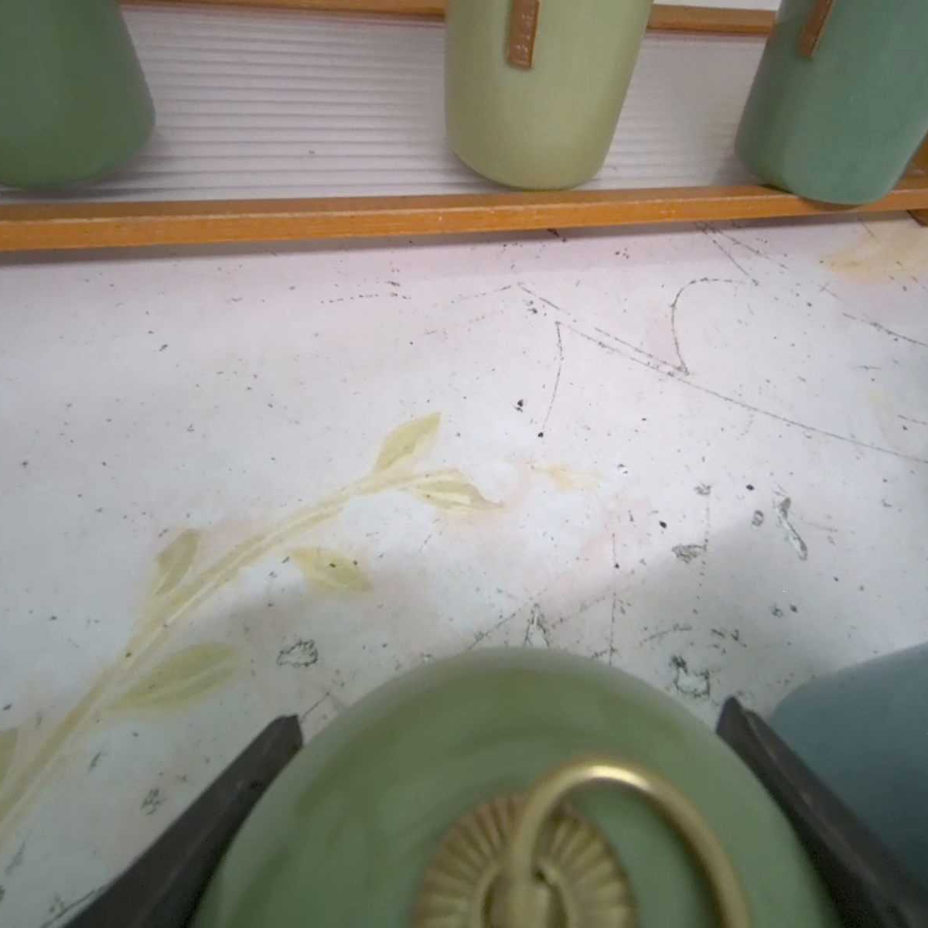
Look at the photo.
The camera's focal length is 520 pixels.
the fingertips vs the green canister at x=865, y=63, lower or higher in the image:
Lower.
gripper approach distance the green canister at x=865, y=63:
17.9 centimeters.
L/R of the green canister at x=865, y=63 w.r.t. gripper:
Right.
